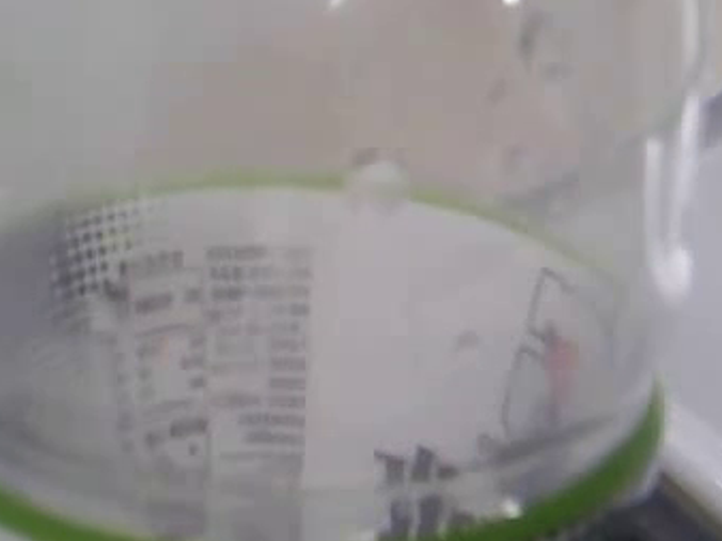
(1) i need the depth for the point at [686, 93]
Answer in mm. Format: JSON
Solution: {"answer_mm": 387}
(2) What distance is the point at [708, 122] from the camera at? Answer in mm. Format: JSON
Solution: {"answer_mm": 363}
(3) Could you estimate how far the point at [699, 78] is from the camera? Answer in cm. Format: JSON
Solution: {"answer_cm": 39.4}
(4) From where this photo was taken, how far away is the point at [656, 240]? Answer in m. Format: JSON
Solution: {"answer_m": 0.316}
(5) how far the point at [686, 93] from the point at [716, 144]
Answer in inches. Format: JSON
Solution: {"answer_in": 1.6}
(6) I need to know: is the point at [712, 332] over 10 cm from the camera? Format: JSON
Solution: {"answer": true}
